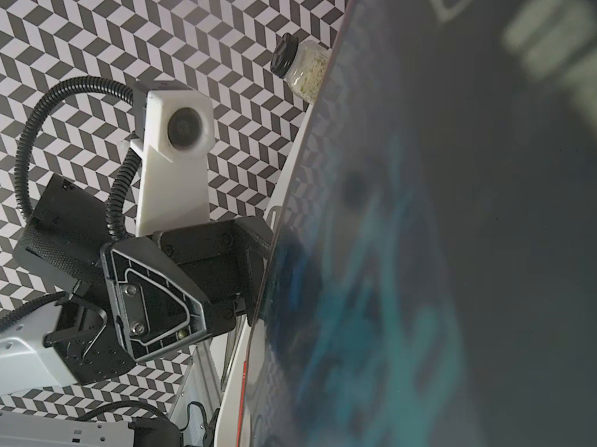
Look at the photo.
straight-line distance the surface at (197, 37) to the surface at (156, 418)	52 centimetres
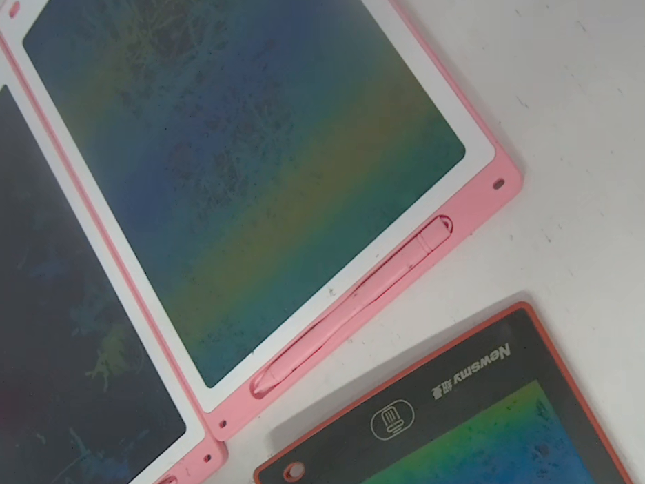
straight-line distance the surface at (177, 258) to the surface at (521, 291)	16 centimetres
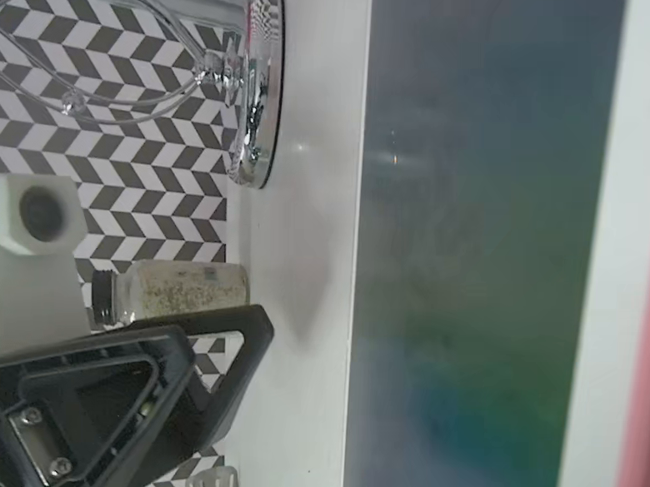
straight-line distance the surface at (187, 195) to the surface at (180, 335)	52 centimetres
